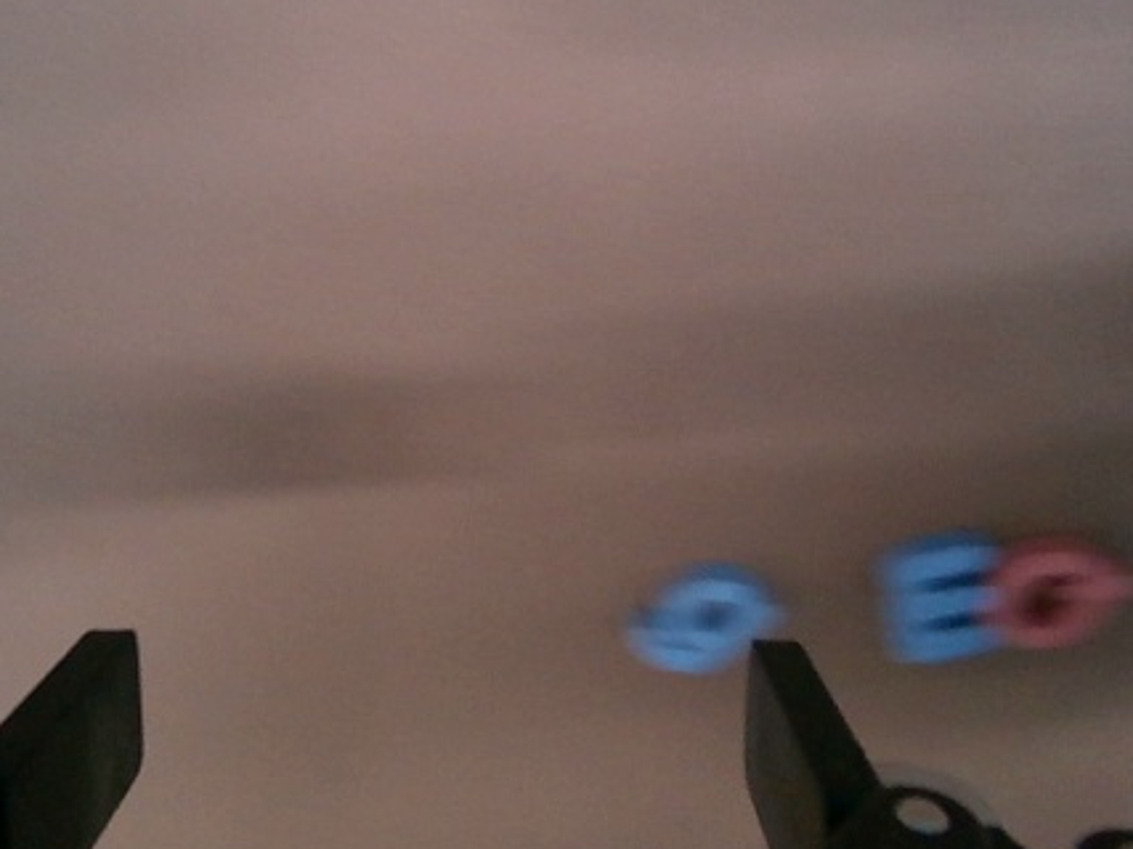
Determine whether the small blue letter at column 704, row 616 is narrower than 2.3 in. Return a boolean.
True
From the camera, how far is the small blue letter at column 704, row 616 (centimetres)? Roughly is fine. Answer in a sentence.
Measured from the camera, the small blue letter at column 704, row 616 is 28 cm away.
